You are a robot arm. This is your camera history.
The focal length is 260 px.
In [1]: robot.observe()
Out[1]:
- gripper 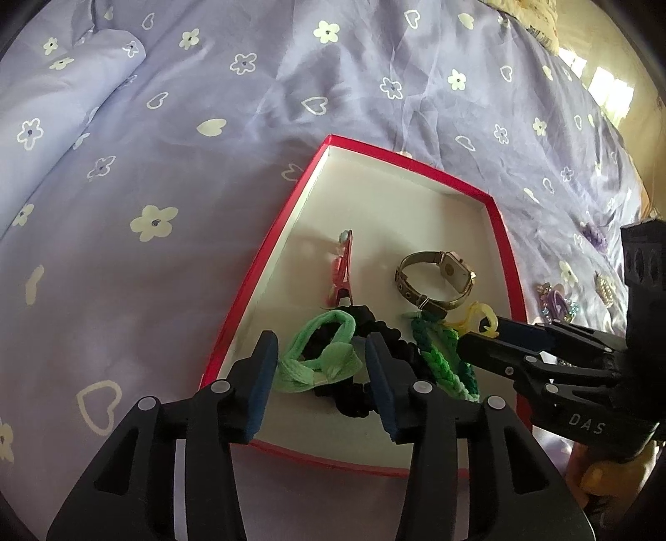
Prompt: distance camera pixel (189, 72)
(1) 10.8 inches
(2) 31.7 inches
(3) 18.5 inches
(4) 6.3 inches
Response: (1) 10.8 inches

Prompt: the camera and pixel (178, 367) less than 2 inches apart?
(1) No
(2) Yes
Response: (1) No

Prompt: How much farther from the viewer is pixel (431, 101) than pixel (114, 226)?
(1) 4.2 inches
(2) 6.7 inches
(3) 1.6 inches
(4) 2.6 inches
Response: (2) 6.7 inches

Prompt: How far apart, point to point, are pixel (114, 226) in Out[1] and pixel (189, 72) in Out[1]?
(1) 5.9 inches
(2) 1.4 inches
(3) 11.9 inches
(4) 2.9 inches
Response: (3) 11.9 inches

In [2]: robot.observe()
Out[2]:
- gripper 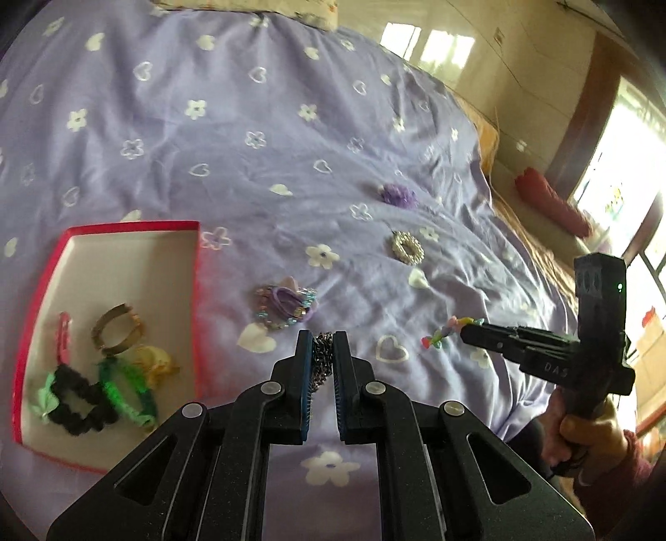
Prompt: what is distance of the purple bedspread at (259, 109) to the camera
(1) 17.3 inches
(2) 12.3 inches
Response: (1) 17.3 inches

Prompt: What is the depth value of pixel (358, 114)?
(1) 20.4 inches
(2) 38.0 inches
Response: (1) 20.4 inches

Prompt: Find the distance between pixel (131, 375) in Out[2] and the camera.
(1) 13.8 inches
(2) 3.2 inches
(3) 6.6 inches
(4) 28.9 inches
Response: (3) 6.6 inches

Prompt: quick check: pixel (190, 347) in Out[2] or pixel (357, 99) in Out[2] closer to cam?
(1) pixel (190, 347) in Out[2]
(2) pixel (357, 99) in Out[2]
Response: (1) pixel (190, 347) in Out[2]

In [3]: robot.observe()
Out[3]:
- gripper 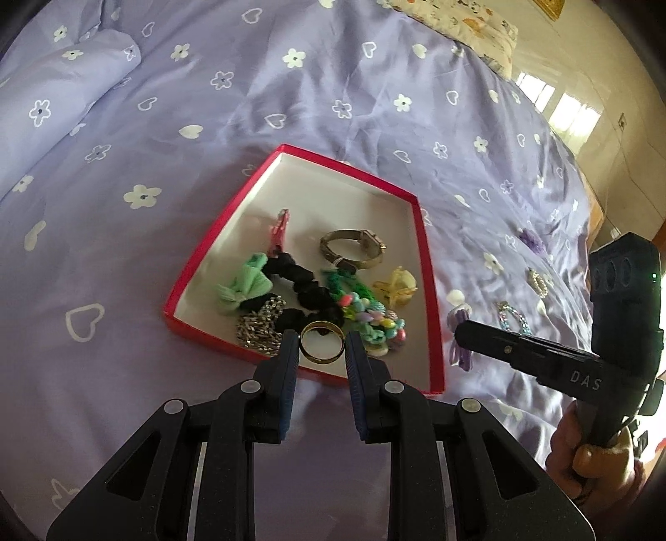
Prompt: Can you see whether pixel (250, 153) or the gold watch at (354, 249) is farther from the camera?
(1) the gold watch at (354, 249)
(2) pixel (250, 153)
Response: (2) pixel (250, 153)

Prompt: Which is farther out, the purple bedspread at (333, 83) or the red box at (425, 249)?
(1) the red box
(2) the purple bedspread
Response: (2) the purple bedspread

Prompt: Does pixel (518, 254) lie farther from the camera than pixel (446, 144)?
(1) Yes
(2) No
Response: (2) No

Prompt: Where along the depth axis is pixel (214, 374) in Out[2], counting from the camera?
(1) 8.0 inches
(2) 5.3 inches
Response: (1) 8.0 inches

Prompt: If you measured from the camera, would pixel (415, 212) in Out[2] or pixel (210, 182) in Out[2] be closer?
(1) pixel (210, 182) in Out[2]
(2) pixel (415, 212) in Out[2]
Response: (1) pixel (210, 182) in Out[2]

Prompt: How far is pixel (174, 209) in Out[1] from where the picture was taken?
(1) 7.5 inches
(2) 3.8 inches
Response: (1) 7.5 inches

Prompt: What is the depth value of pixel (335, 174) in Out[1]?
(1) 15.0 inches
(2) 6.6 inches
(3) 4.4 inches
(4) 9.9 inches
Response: (4) 9.9 inches

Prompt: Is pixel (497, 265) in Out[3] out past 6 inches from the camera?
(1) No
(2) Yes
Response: (2) Yes

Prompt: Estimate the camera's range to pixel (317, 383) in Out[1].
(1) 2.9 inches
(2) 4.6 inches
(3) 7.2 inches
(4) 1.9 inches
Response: (2) 4.6 inches

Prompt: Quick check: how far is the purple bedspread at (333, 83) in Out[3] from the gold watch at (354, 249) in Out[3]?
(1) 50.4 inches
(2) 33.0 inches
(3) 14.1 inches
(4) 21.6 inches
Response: (3) 14.1 inches

